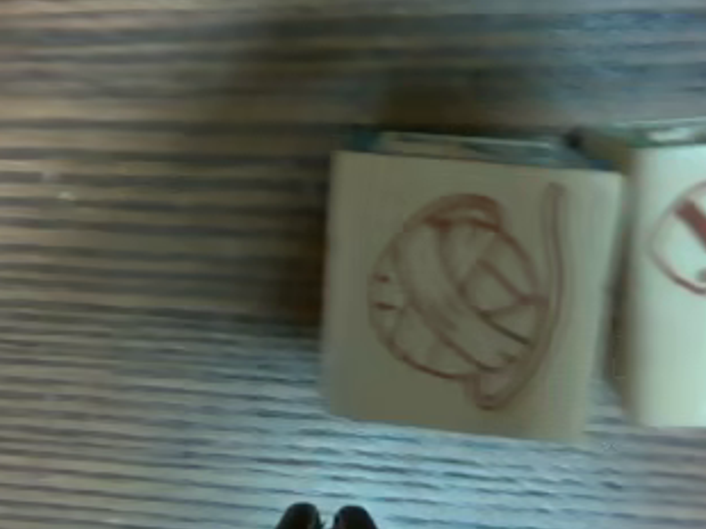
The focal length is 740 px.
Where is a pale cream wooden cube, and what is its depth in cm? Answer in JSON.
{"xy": [474, 220], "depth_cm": 7.5}
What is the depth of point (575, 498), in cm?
11.5
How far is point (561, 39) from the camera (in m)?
0.098
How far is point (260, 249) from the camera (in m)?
0.111
